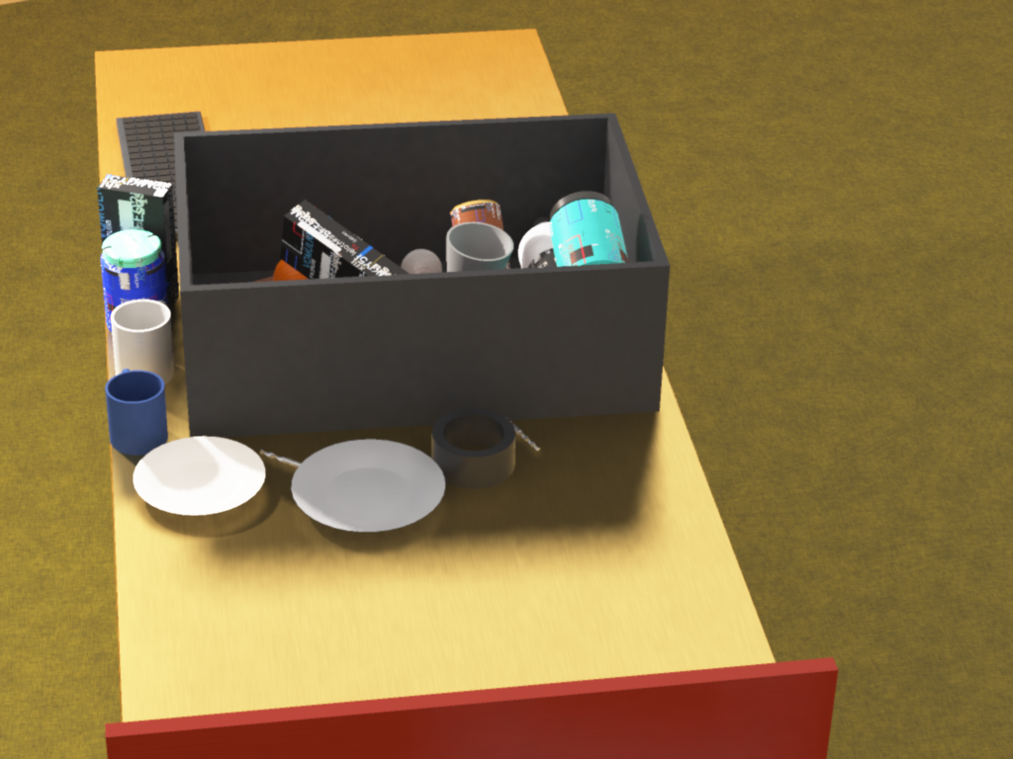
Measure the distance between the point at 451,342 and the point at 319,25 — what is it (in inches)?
122.84

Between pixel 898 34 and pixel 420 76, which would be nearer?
pixel 420 76

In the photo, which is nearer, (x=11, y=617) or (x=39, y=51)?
(x=11, y=617)

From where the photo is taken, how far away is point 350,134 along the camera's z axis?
3.224m

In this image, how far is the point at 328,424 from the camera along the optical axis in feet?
9.889

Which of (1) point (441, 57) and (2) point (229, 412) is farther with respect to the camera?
(1) point (441, 57)

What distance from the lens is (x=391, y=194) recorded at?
129.31 inches

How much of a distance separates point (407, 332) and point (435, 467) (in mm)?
172

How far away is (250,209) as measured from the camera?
3.268m

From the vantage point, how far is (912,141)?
5513mm

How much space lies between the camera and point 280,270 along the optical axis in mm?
3186

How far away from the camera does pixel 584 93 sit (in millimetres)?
5677

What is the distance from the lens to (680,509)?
2.901 meters

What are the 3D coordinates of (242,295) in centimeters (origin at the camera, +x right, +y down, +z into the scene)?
(-31.9, -10.1, 289.0)

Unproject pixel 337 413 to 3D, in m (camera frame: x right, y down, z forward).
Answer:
(-0.212, 0.043, 3.007)

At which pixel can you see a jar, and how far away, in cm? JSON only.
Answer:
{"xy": [133, 270], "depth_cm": 311.8}

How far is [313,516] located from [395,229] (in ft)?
1.987

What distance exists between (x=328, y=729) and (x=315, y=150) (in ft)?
3.501
